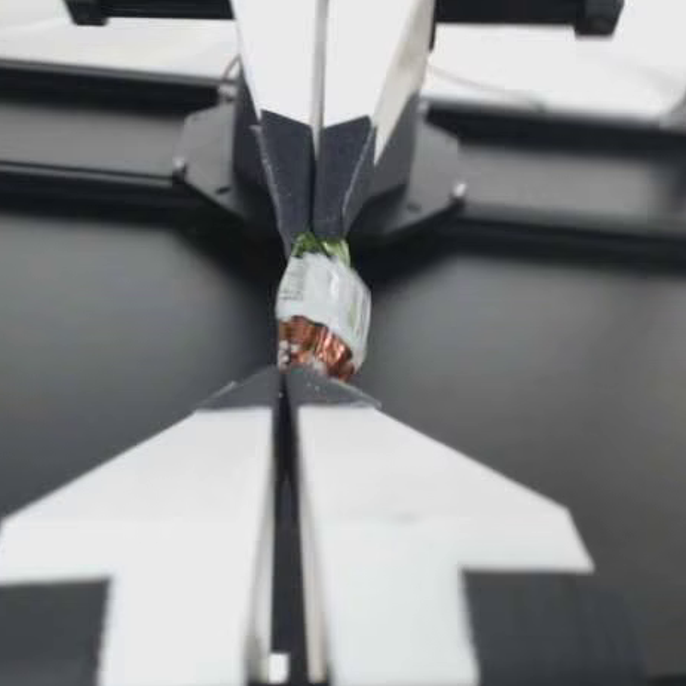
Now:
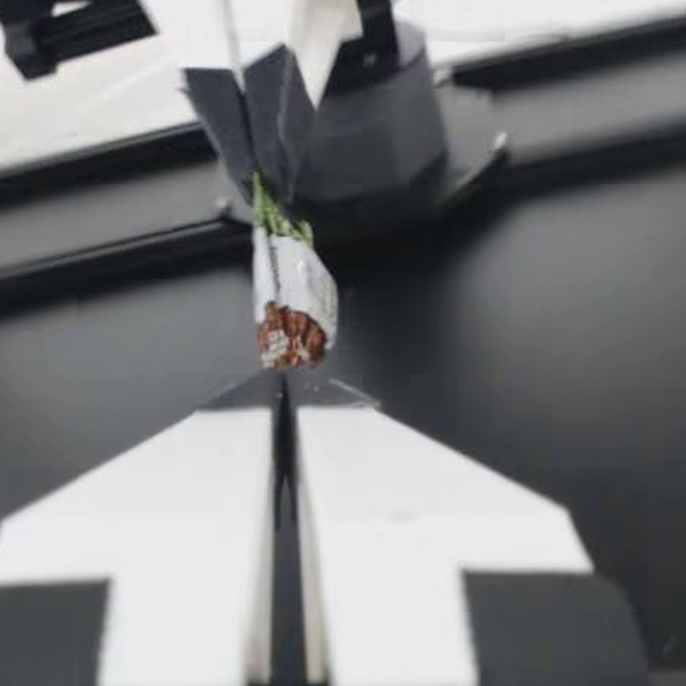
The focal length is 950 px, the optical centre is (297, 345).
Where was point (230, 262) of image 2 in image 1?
[162, 221]
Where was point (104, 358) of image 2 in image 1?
[15, 277]
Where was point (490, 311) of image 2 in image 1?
[408, 345]
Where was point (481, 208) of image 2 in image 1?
[423, 246]
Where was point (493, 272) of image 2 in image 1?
[420, 309]
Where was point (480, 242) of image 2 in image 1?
[414, 277]
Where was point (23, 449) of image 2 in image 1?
out of view
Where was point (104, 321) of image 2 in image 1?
[24, 240]
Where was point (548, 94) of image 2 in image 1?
[511, 158]
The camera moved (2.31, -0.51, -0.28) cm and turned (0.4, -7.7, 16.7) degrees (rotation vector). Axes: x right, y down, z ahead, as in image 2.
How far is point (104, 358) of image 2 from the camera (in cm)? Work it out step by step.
Same point in image 1: (15, 277)
Lens distortion: small
Without the rotation = (15, 277) rotated by (-0.4, 7.7, -16.7) degrees = (141, 349)
Shift in x = 141 - 104 = 37 px
Pixels from centre = 141 - 297 = -156 px
Depth = (focal length × move right - pixels from centre × move ahead) / shift = (950 × 2.31 - (-156) × (-0.28)) / 37 = (2194.5 - 43.68) / 37 = 2150.82 / 37 = 58.1 cm
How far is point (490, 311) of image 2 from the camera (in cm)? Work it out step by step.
Same point in image 1: (408, 345)
Lens distortion: small
Without the rotation = (408, 345) rotated by (-0.4, 7.7, -16.7) degrees = (535, 300)
Shift in x = 535 - 490 = 45 px
Pixels from centre = 535 - 297 = 238 px
Depth = (focal length × move right - pixels from centre × move ahead) / shift = (950 × 2.31 - 238 × (-0.28)) / 45 = (2194.5 - (-66.64)) / 45 = 2261.14 / 45 = 50.2 cm
